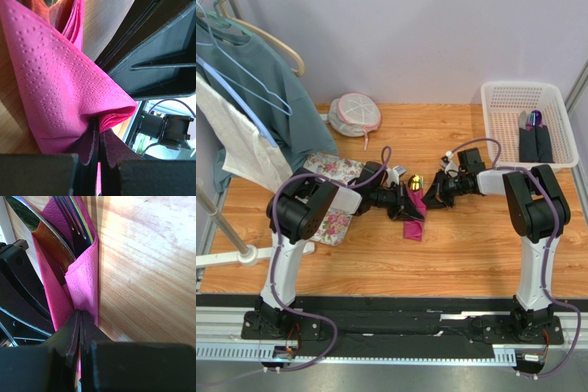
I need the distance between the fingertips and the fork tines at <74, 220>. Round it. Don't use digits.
eight centimetres
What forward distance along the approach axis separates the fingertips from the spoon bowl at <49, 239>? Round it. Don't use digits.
two centimetres
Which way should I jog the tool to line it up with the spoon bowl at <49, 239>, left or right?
left
